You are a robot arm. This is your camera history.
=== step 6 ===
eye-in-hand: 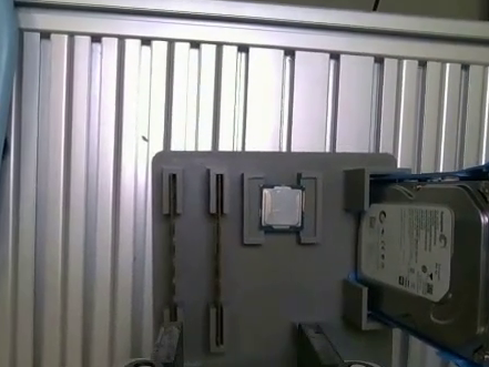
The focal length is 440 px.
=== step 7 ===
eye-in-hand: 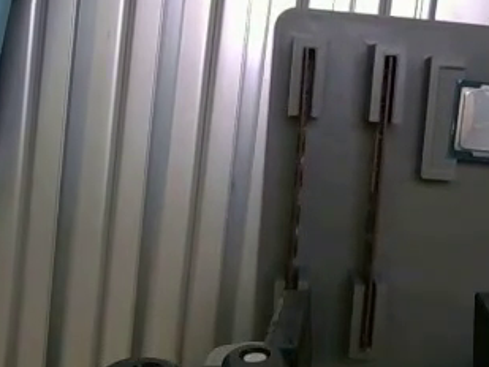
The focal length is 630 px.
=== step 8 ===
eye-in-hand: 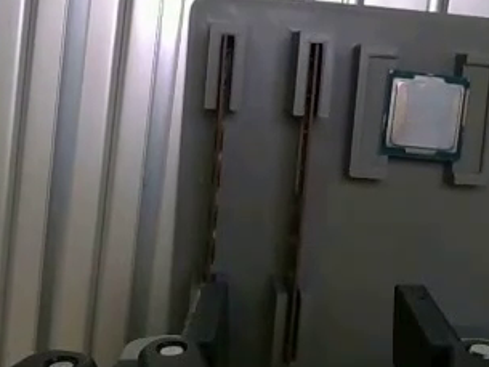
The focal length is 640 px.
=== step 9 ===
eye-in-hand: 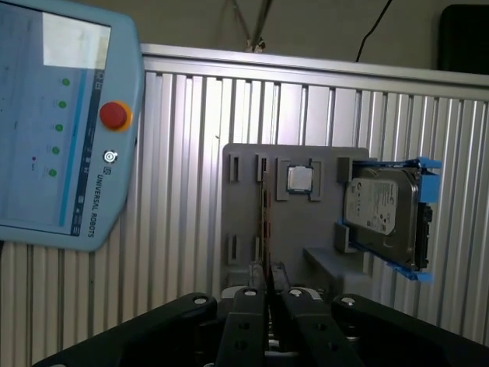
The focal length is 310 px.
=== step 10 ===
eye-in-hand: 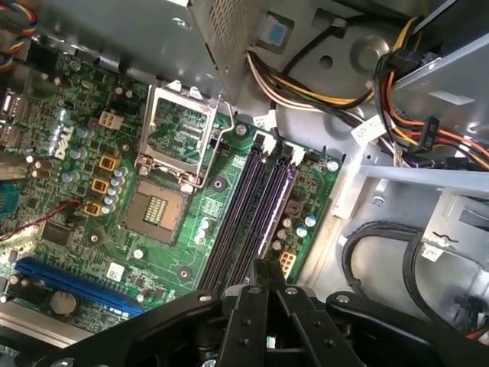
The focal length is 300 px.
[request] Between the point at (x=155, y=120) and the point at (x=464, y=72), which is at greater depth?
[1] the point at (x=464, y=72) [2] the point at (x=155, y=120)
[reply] [2] the point at (x=155, y=120)
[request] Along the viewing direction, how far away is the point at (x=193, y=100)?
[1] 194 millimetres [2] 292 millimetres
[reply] [1] 194 millimetres
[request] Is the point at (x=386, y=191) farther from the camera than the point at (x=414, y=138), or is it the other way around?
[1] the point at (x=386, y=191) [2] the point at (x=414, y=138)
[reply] [1] the point at (x=386, y=191)
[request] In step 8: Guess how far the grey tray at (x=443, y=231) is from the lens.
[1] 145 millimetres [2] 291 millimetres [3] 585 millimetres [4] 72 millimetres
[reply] [2] 291 millimetres
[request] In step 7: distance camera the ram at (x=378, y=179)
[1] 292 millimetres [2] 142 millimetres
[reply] [1] 292 millimetres
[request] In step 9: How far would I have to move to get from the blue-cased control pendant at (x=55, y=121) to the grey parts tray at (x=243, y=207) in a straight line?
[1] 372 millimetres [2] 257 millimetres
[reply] [2] 257 millimetres
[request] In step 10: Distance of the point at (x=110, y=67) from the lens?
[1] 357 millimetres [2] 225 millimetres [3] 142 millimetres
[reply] [2] 225 millimetres
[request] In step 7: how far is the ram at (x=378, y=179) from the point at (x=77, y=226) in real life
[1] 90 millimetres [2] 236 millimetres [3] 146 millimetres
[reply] [3] 146 millimetres
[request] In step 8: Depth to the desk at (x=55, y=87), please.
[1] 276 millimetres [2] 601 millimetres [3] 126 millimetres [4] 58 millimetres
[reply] [1] 276 millimetres
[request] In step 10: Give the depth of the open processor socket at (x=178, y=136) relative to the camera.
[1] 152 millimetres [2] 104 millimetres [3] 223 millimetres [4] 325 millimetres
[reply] [3] 223 millimetres
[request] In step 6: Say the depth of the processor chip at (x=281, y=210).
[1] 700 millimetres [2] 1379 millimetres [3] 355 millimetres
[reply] [3] 355 millimetres
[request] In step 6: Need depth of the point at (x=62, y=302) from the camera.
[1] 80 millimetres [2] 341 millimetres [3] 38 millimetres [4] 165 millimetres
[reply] [2] 341 millimetres
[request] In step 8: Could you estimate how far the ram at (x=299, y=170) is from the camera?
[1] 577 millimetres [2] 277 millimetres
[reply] [2] 277 millimetres
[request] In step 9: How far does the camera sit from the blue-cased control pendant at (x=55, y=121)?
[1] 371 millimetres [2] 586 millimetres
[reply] [1] 371 millimetres
